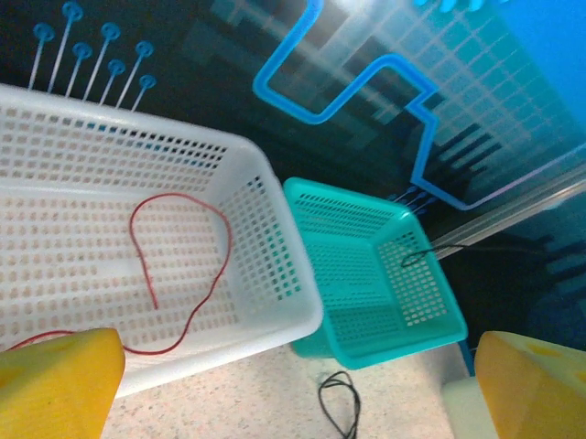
(1) Report the depth value at point 266,194. Tell me briefly.
Solution: 46.1 cm, roughly.
(2) which is deeper point 105,294 or point 435,386
Tell me briefly.
Solution: It's point 435,386.
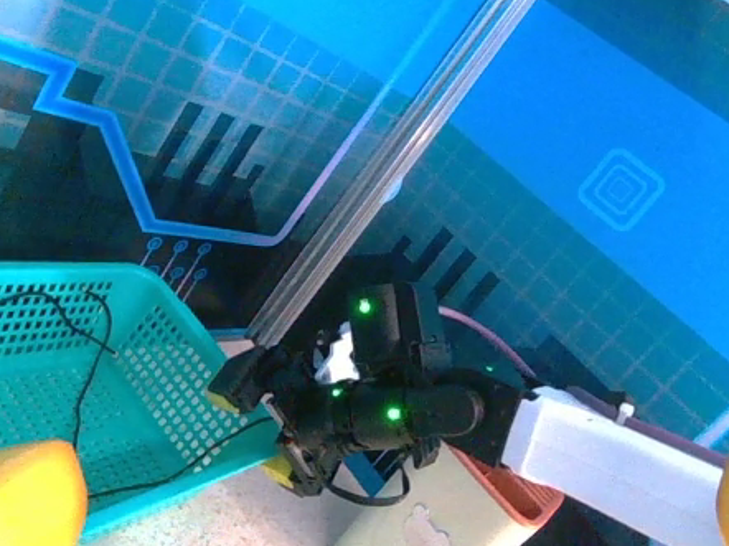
(3) Report the depth value at point 457,103. Tell me briefly.
Solution: 82.2 cm, roughly.
(4) which is deeper point 500,441 or point 540,71
Tell me briefly.
Solution: It's point 540,71.
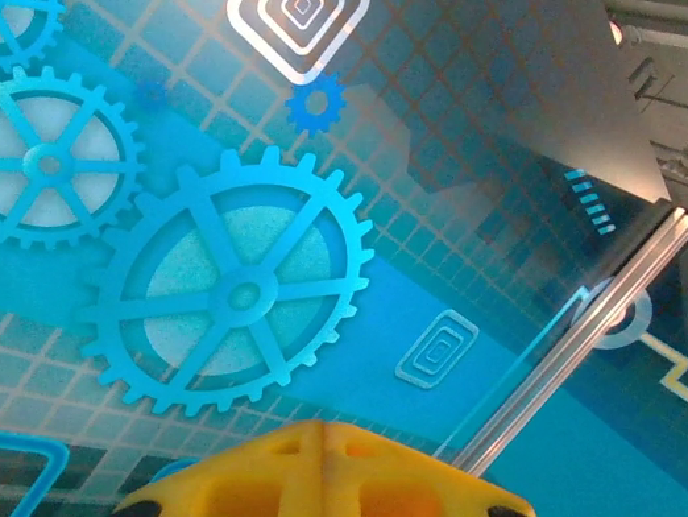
(5) Report the depth value at point 244,118. Tell me briefly.
Solution: 38.4 cm, roughly.
(6) which is deeper point 78,71 or point 626,128
Tell me briefly.
Solution: It's point 626,128.
